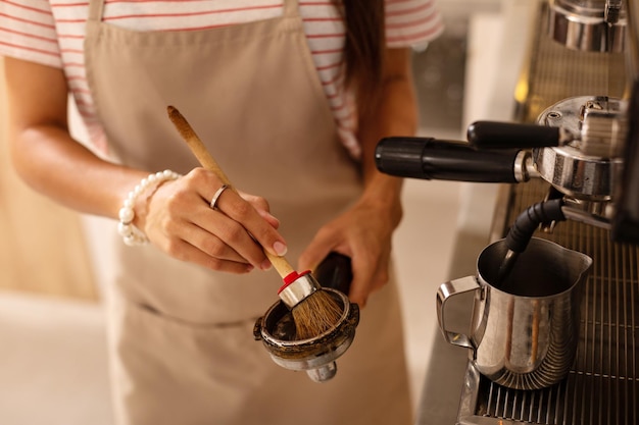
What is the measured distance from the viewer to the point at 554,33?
0.94 meters

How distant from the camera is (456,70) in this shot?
2.20m

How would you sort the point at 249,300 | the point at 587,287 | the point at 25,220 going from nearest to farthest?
1. the point at 587,287
2. the point at 249,300
3. the point at 25,220

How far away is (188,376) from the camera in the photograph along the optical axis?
1.13 meters

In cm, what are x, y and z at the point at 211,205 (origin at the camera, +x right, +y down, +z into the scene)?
(-10, -1, 74)

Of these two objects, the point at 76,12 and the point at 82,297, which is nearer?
the point at 76,12

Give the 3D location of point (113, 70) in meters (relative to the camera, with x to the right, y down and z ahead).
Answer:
(-0.25, -0.17, 0.92)

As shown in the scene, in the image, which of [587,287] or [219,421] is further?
[219,421]

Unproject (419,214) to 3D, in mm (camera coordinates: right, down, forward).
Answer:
(328, 7, 2514)

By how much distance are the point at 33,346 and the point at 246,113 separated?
5.07ft

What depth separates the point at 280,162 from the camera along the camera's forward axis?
40.3 inches

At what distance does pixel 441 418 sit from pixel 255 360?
45 cm

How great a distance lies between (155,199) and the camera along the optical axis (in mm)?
791

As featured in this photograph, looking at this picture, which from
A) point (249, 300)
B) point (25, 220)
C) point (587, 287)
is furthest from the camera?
point (25, 220)

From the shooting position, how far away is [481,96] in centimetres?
203

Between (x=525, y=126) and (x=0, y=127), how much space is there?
64.7 inches

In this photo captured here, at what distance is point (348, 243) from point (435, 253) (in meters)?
1.56

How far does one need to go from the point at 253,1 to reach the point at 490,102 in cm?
48

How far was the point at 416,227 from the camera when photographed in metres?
2.48

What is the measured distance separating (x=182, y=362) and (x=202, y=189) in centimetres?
46

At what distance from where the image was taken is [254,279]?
3.51ft

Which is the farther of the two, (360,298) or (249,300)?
(249,300)

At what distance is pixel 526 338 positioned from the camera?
629 mm
